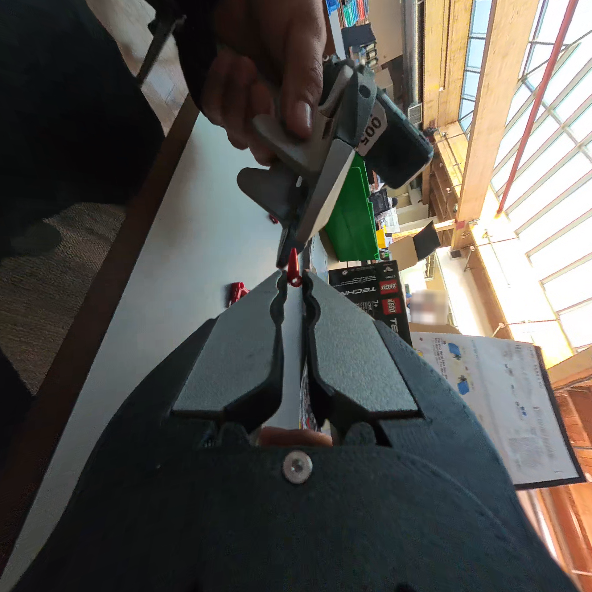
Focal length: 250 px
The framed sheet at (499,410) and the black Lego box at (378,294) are 37 cm apart.
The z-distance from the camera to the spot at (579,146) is 494 cm.
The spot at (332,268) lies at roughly 59 cm from the camera.
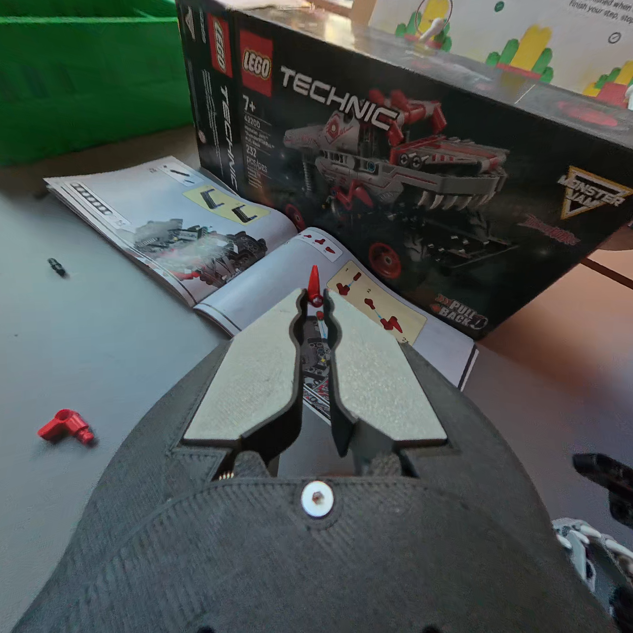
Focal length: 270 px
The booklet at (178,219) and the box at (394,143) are 19 cm apart.
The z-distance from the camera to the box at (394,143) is 17 cm.
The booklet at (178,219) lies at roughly 25 cm from the camera.
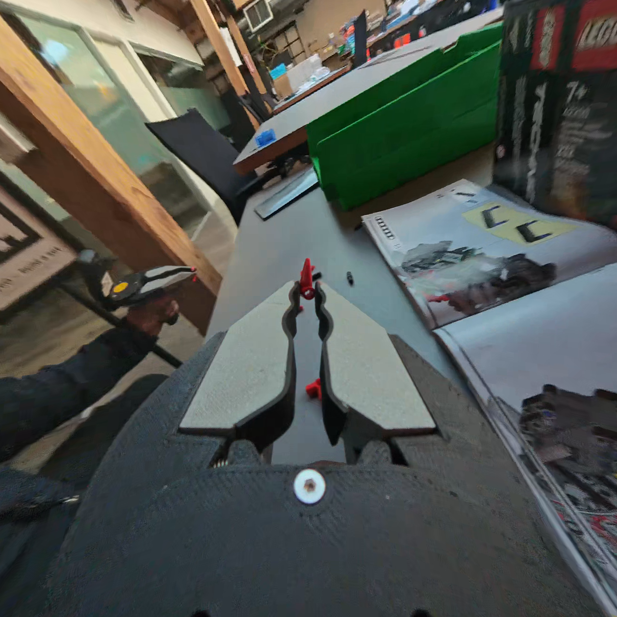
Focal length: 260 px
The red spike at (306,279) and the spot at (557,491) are 15 cm apart.
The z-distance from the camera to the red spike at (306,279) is 14 cm.
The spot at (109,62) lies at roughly 323 cm from the camera.
